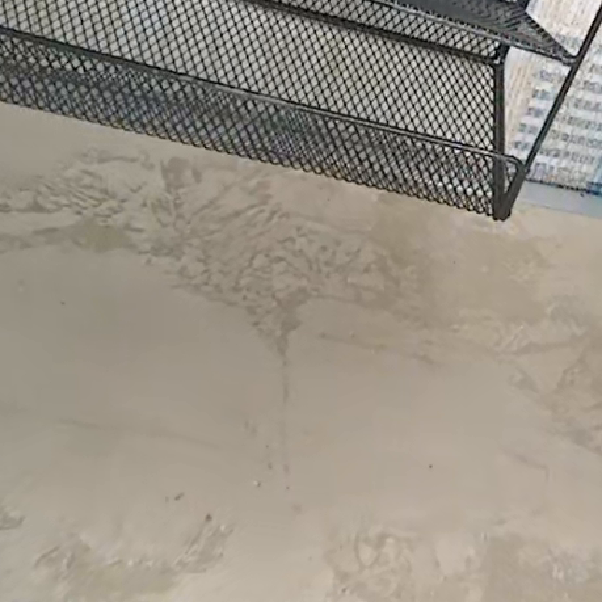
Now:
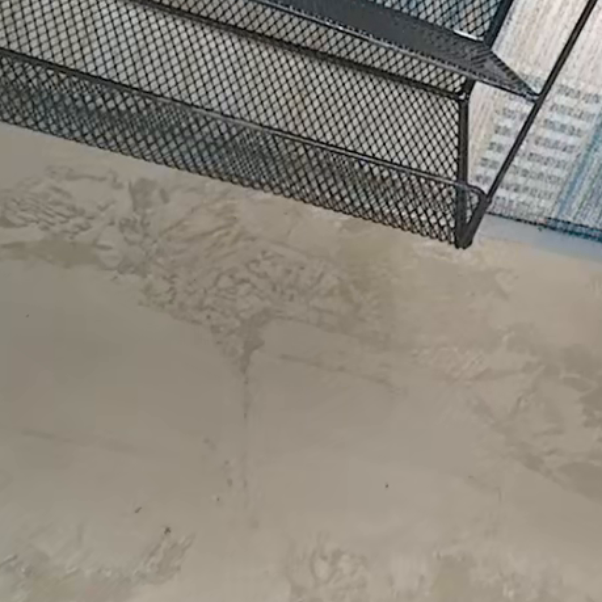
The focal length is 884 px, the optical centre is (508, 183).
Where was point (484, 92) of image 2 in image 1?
[519, 56]
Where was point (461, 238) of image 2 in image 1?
[499, 208]
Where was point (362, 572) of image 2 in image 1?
[408, 556]
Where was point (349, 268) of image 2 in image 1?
[387, 242]
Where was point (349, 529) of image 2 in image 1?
[393, 511]
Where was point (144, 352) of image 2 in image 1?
[181, 335]
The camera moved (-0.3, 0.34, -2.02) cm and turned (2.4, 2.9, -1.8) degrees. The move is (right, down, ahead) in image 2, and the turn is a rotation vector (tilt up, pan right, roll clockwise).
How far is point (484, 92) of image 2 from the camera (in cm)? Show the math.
Match in image 1: (519, 56)
Lens distortion: small, but non-square pixels can throw off triangulation
Estimated depth ≈ 59.2 cm
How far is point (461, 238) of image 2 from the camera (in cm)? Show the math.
Match in image 1: (499, 208)
Lens distortion: small
With the camera's turn undone = (499, 208) rotated by (-2.4, -2.9, 1.8) degrees = (453, 244)
Shift in x = 453 − 461 = -8 px, too small to triangulate
Estimated depth ≈ 47.9 cm
